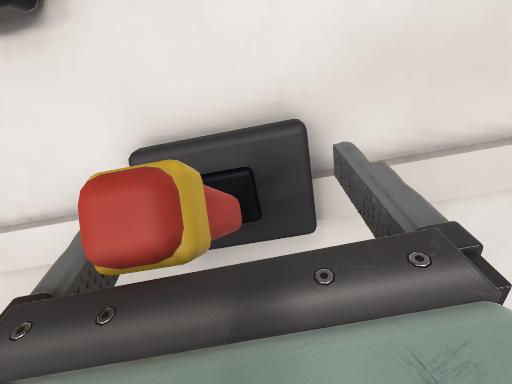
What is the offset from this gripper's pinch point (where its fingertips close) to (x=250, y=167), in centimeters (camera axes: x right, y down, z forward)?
(0.7, -1.2, 5.1)

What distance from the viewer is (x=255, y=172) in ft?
0.673

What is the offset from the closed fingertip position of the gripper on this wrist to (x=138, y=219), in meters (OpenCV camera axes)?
(-0.016, 0.014, -0.090)

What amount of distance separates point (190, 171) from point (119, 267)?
32 millimetres

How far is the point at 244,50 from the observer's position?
0.630 feet

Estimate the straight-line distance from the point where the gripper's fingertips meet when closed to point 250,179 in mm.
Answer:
51

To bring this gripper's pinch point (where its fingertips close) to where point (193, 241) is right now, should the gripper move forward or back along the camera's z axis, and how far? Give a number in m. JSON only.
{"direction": "back", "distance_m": 0.080}

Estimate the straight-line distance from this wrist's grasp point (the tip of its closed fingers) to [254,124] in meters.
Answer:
0.079

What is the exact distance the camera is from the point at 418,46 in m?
0.192

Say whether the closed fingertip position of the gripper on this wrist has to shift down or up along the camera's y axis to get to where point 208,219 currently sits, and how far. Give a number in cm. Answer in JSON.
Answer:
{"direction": "down", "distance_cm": 1.7}

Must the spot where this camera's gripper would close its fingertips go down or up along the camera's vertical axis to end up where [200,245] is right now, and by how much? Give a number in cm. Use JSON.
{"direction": "down", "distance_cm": 2.2}

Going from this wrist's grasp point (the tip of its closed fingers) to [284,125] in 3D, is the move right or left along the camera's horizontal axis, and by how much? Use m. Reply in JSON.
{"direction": "right", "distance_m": 0.032}

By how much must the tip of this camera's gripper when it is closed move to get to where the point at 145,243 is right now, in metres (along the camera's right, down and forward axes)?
(-0.015, 0.019, -0.089)

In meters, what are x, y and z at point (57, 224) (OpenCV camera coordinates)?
(-0.175, 0.029, 0.235)

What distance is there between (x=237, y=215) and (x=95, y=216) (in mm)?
106

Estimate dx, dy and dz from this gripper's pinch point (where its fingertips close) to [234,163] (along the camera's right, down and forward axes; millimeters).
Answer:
(-5, -15, 50)

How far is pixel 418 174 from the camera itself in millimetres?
218

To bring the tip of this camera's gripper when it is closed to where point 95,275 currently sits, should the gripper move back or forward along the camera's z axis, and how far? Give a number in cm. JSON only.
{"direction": "back", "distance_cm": 4.8}

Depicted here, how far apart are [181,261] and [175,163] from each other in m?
0.027

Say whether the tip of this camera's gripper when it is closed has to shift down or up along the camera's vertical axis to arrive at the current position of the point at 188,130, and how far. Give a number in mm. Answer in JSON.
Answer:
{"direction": "up", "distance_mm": 43}
